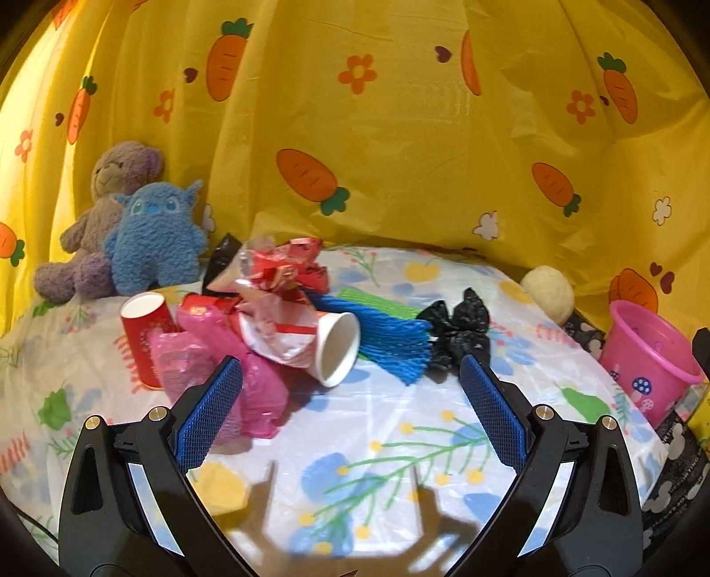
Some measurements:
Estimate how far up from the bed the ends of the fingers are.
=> 4.4 inches
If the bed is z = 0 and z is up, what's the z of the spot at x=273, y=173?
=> 6.5 inches
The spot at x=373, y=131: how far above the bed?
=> 9.7 inches
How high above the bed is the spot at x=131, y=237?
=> 3.9 inches
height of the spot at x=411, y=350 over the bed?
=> 1.0 inches
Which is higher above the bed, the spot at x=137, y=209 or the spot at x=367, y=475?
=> The spot at x=137, y=209
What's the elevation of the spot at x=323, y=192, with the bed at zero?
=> 4.9 inches
